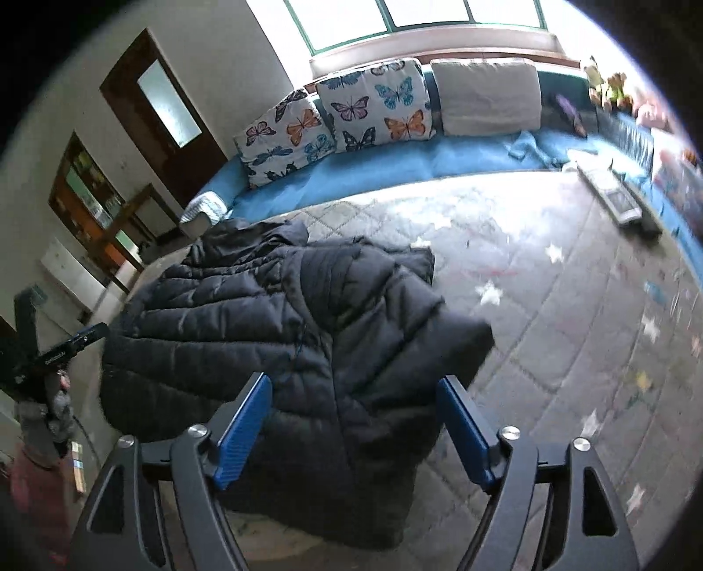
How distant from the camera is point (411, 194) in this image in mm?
374

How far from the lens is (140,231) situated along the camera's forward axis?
230.8 centimetres

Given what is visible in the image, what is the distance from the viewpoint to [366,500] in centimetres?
12.5

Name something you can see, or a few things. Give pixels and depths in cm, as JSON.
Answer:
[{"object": "mattress", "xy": [549, 308], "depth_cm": 20.7}]

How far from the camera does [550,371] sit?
0.176m

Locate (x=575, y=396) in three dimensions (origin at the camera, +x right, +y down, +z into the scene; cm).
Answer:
(18.0, 7.5, 15.5)

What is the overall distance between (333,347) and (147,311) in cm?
27.7

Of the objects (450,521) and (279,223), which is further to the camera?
(279,223)

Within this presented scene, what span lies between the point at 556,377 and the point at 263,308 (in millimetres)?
250

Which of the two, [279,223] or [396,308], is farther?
[279,223]

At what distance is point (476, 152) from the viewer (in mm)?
1004

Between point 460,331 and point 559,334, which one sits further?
point 559,334

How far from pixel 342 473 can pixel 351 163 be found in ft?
4.631

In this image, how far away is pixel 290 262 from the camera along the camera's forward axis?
0.766ft

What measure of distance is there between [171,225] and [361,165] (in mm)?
2369

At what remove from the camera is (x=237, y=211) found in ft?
4.547

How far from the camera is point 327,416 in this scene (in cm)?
14.8

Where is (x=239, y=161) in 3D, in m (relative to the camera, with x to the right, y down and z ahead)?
(-0.784, -0.975, 1.527)
